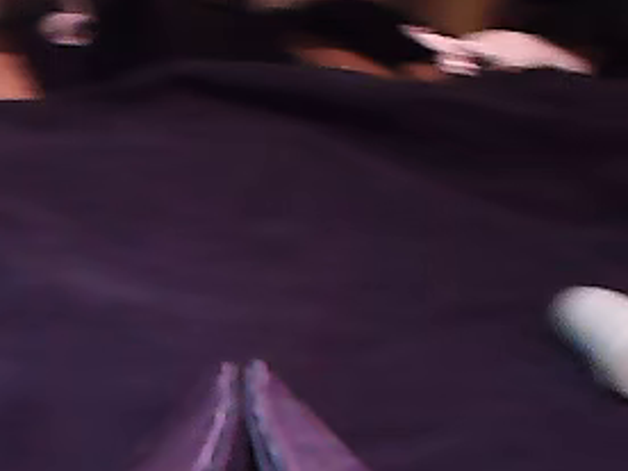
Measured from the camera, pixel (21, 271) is 0.388 m away.
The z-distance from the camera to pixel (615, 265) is 0.467 m.
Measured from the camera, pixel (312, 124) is 0.525 m away.
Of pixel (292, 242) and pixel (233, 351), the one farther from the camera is pixel (292, 242).
